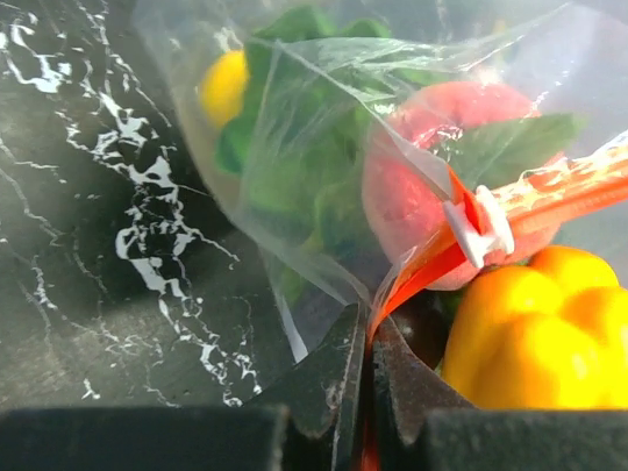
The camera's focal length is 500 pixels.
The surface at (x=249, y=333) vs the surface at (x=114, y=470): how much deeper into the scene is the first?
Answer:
about 376 millimetres
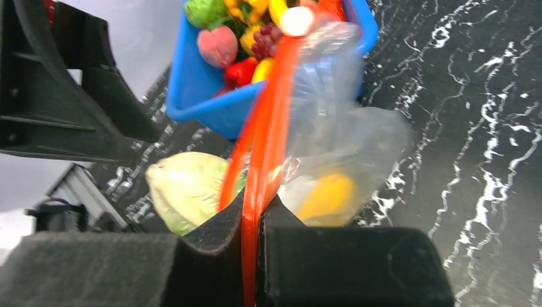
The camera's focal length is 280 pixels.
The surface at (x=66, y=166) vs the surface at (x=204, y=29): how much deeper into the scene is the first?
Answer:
about 153 millimetres
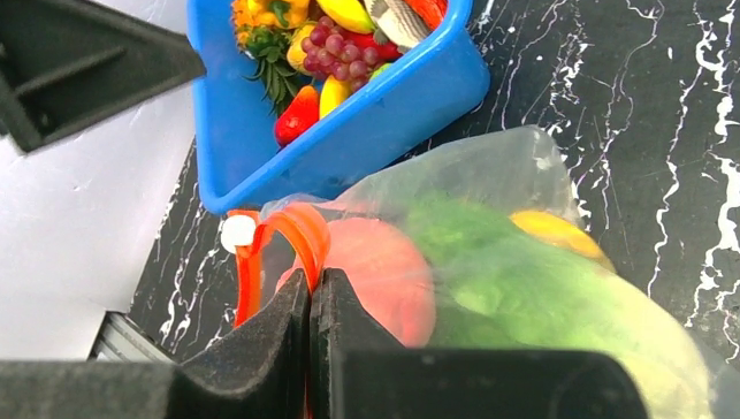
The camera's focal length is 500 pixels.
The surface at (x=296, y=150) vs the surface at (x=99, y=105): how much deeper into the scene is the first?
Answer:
about 204 millimetres
